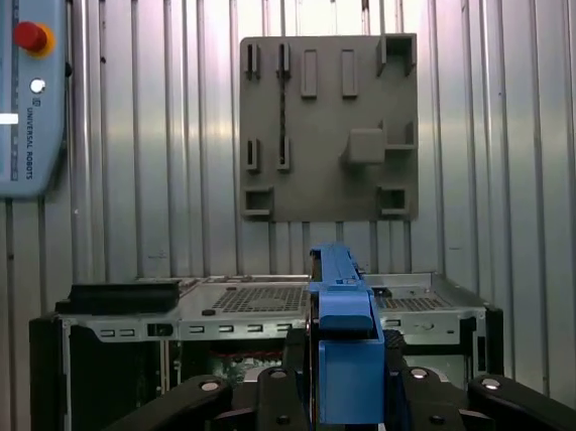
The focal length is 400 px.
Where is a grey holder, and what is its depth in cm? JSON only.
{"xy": [330, 138], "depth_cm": 46.8}
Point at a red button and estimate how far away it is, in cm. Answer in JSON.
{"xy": [29, 37], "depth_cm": 42.2}
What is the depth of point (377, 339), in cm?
13.1
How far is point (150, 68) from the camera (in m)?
0.481
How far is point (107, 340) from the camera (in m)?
0.300
